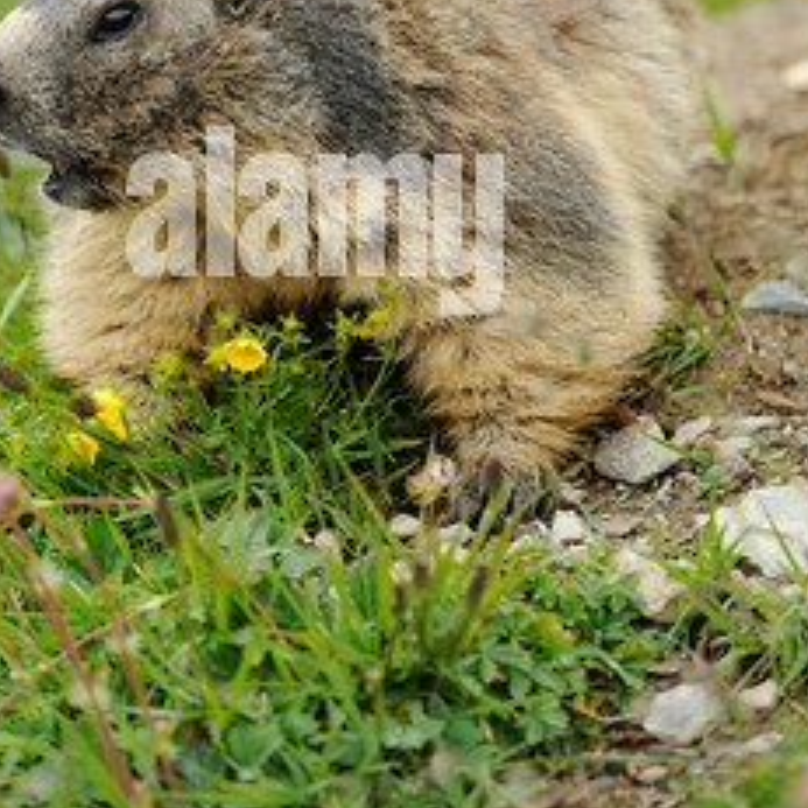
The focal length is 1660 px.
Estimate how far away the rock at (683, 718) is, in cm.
323.2
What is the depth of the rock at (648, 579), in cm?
346.8
